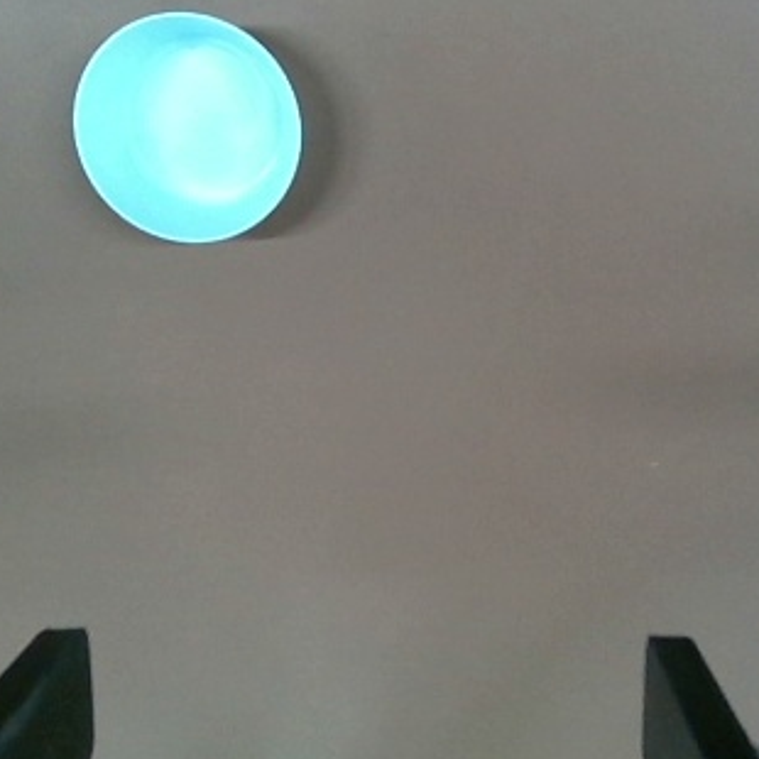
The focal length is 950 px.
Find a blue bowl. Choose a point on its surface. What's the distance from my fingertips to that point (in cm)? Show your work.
Where the fingertips would meet: pixel (377, 657), depth ≈ 16.4 cm
Blue bowl: pixel (184, 106), depth ≈ 53.2 cm
Forward = object depth − fingertip depth = 53.2 − 16.4 = 36.8 cm
Right of the fingertips ≈ -13.2 cm
Down from the fingertips ≈ -17.5 cm
Distance = √(forward² + right² + down²) = √(36.8² + (-13.2)² + (-17.5)²) = 42.8 cm
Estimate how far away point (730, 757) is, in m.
0.11
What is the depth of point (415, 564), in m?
0.62
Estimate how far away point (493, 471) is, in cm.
59.9
